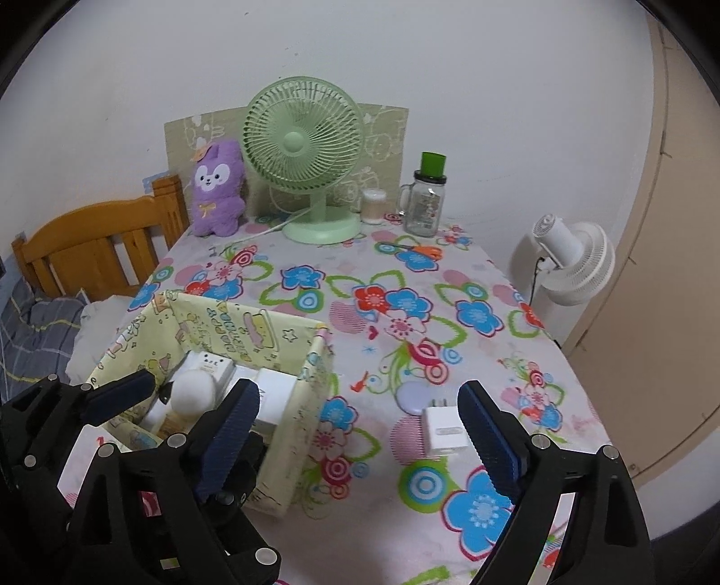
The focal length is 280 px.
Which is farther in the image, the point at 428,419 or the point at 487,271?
the point at 487,271

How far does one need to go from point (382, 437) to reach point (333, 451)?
50 mm

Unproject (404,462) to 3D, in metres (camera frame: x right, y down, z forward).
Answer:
(0.044, 0.146, 0.232)

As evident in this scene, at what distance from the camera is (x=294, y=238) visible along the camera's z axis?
1.796 feet

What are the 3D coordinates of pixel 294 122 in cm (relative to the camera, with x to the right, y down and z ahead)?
(-10.0, -29.2, 35.6)

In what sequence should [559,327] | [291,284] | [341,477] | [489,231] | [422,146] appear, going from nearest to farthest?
[341,477], [291,284], [422,146], [489,231], [559,327]

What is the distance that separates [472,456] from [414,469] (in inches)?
2.46

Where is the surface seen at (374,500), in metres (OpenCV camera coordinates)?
(0.014, 0.170, 0.203)

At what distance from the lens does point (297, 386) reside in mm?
184

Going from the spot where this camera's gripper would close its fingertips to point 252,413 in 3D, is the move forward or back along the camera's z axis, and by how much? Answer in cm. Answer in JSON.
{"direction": "back", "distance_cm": 2.0}

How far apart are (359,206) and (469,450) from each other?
1.986 feet

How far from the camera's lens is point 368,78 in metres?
0.46

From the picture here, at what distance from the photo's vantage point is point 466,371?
317 millimetres

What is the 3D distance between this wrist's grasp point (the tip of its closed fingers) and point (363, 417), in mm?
158

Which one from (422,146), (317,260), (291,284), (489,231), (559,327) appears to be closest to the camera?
(291,284)

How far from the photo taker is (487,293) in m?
0.45

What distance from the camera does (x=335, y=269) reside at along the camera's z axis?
18.61 inches

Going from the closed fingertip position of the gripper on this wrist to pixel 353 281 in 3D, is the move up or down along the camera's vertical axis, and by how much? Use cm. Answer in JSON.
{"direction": "up", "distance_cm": 7.9}

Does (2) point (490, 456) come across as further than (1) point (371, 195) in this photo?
No

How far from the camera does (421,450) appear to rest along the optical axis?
0.24m

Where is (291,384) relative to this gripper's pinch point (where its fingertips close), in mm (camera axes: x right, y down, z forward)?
(-61, 32, 109)

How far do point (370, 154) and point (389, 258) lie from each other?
0.29 metres

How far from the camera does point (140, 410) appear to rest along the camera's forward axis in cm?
21.3

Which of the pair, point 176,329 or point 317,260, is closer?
point 176,329

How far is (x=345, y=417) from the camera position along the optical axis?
0.876ft

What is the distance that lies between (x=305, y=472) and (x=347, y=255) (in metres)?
0.38

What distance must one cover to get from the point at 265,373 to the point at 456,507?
0.22 m
